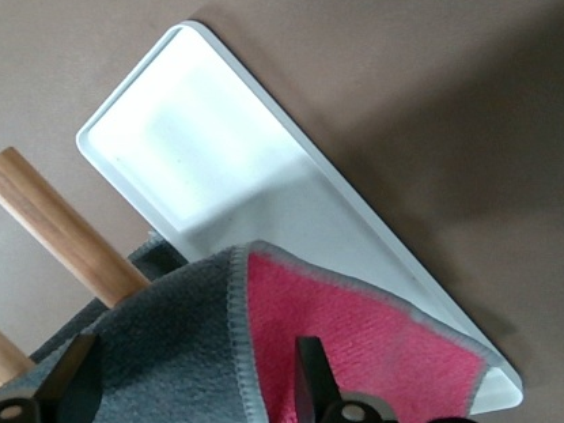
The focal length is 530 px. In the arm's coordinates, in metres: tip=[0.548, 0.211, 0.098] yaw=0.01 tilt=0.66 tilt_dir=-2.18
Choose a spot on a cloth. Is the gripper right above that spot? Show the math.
Cloth: at (196, 407)
Spot straight below the gripper: (196, 360)
Gap right in the picture ≈ 0.009 m
Gap up in the picture ≈ 0.006 m (measured in the arm's xy plane; from this camera angle, the point appears below the landing spot)
Picture right, in the arm's axes = (cos(yaw), sin(yaw)) = (cos(0.01), sin(0.01)) = (1.000, 0.010)
Picture up, in the arm's axes = (-sin(yaw), cos(yaw)) = (-0.010, 1.000)
Move = gap right × picture right + gap up × picture up = 0.009 × (1.000, 0.010) + 0.006 × (-0.010, 1.000) = (0.009, 0.006) m
Target = tip + move = (0.548, 0.211) + (0.009, 0.006) = (0.557, 0.217) m
Length of the move = √(0.009² + 0.006²) = 0.011 m
Lined up (within 0.02 m)? 0.011 < 0.02, so yes
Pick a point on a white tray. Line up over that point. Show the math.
White tray: at (190, 140)
Spot straight below the gripper: (196, 360)
Gap right in the picture ≈ -0.051 m
Gap up in the picture ≈ 0.012 m
Picture right, in the arm's axes = (cos(yaw), sin(yaw)) = (cos(0.01), sin(0.01)) = (1.000, 0.010)
Picture up, in the arm's axes = (-sin(yaw), cos(yaw)) = (-0.010, 1.000)
Move = gap right × picture right + gap up × picture up = -0.051 × (1.000, 0.010) + 0.012 × (-0.010, 1.000) = (-0.051, 0.011) m
Target = tip + move = (0.548, 0.211) + (-0.051, 0.011) = (0.497, 0.222) m
Length of the move = √((-0.051)² + 0.011²) = 0.052 m
Lined up before the move (within 0.02 m)? 0.052 ≥ 0.02, so no
